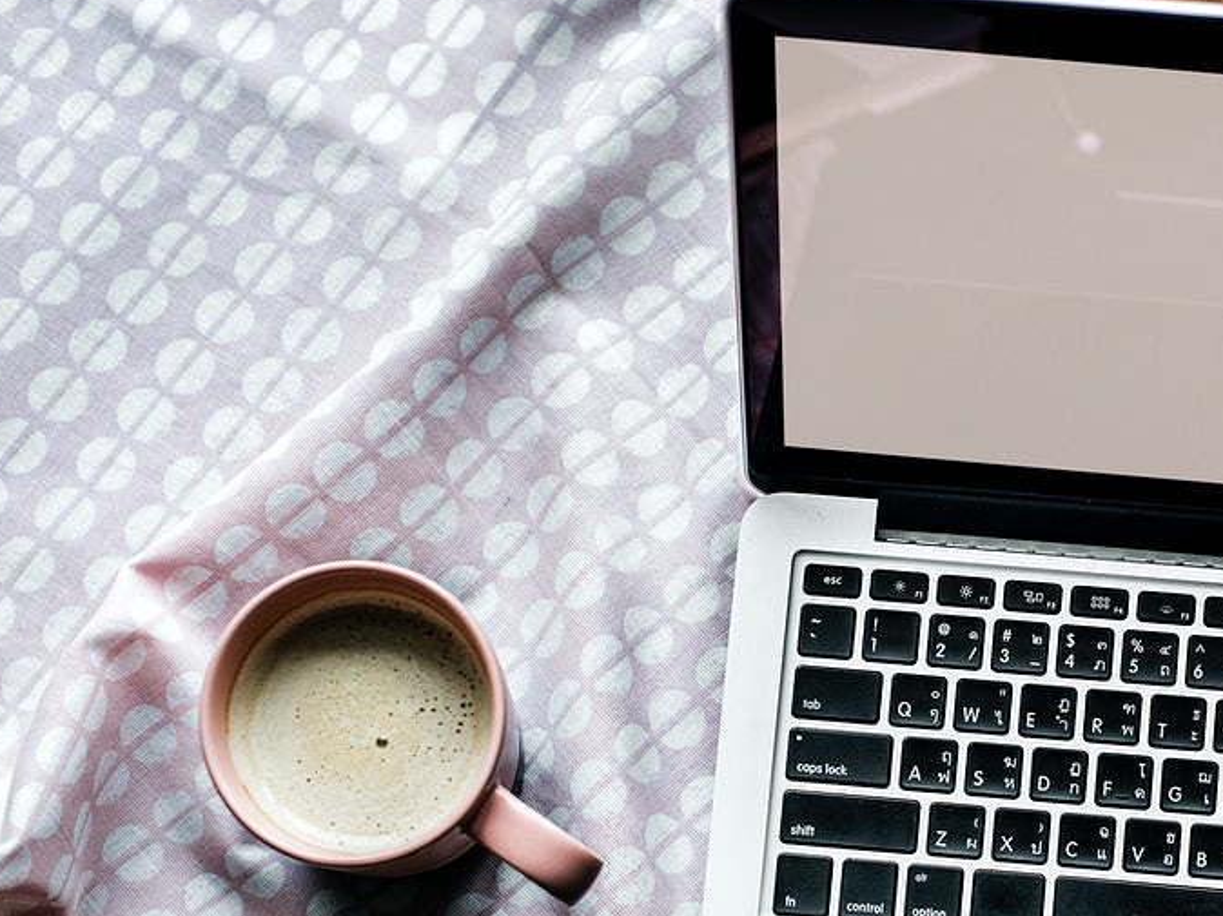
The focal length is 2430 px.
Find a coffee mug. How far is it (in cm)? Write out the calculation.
Pixel: (372, 731)
Edge pixels: (229, 623), (590, 884)
Span in the image = sqrt((590 - 229)^2 + (884 - 623)^2) = 445 px
Real span: about 12.9 cm
Depth = focal length * real span / span in the image = 2430 * 12.9 / 445 = 70.4 cm
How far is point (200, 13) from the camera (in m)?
0.757
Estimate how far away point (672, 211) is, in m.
0.755
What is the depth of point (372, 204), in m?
0.754
